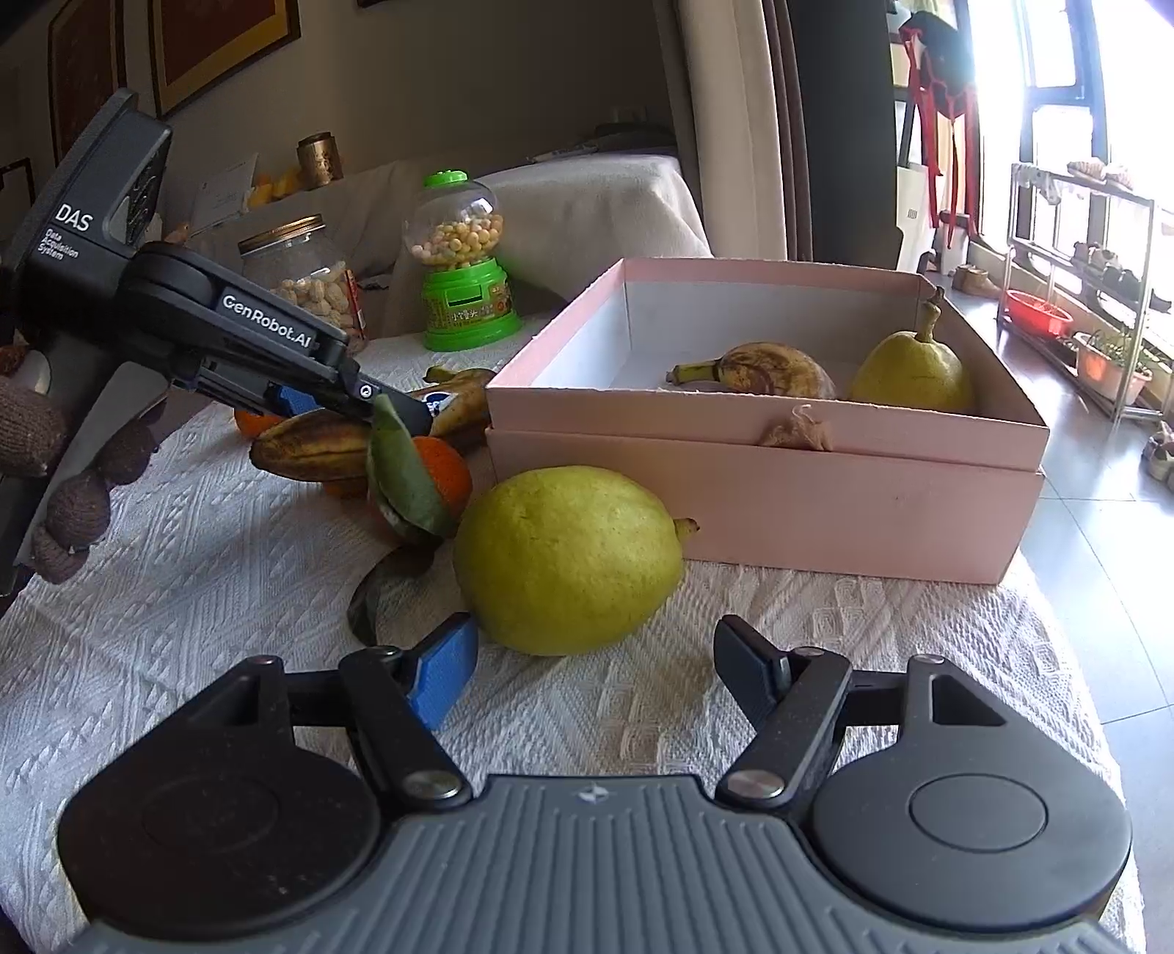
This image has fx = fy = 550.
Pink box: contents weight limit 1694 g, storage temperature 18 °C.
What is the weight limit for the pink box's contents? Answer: The weight limit for the pink box's contents is 1694 g.
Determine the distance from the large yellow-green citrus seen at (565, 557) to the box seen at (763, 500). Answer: About 7.6 cm.
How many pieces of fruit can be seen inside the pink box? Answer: Two pieces of fruit can be seen inside the pink box.
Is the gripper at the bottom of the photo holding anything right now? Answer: No, its jaws are open and it isn't holding anything.
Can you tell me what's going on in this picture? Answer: A gripper is open in front of a table with a white textured cloth, where fruit and a pink box are set out, while a gloved hand works a second gripper on the left.
